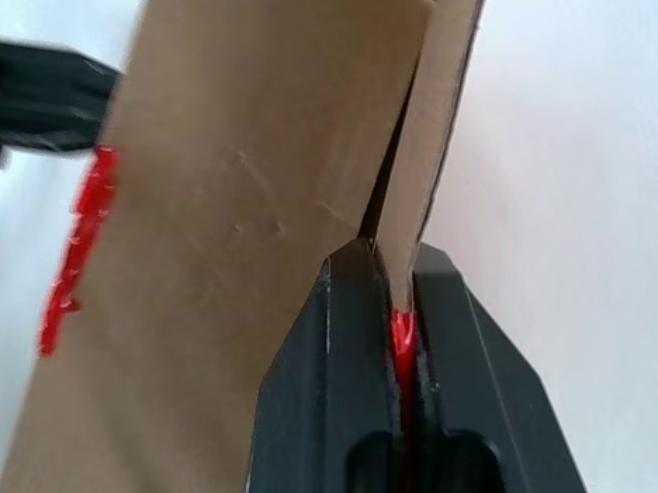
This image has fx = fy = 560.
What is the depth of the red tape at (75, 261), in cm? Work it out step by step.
Real size ~ 4.5 cm
Opposite edges: (47, 356), (109, 147)
Size in pixels = sqrt((109 - 47)**2 + (356 - 147)**2) = 218 px
Distance = focal length * real size / size in pixels = 560 * 4.5 / 218 = 11.6 cm
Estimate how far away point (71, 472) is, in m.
0.110
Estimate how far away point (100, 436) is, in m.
0.110
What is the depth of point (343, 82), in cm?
10.9
